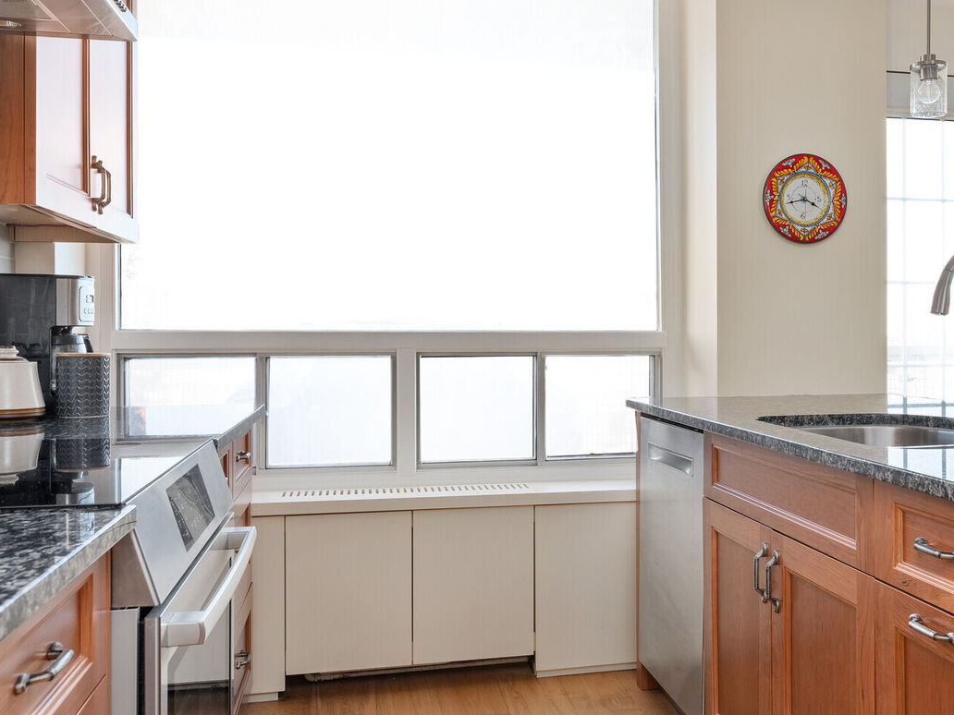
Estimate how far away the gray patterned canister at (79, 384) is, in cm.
232.6
